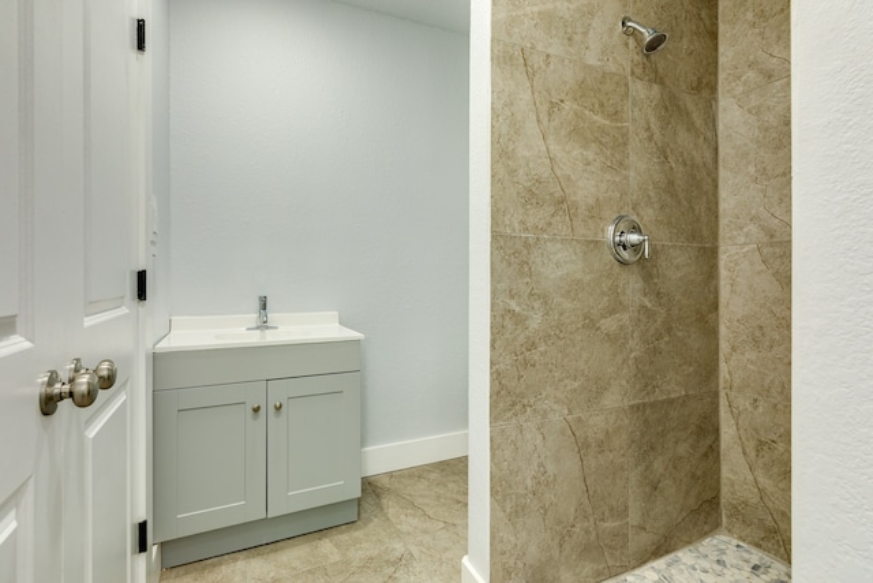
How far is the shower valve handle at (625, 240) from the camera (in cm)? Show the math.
Endpoints: (626, 214), (626, 265)
True span ≈ 17.3 cm
Span in pixels = 265 - 214 = 51 px
Focal length ≈ 410 px
Depth = focal length × true span / span in pixels = 410 × 17.3 / 51 = 139.1 cm
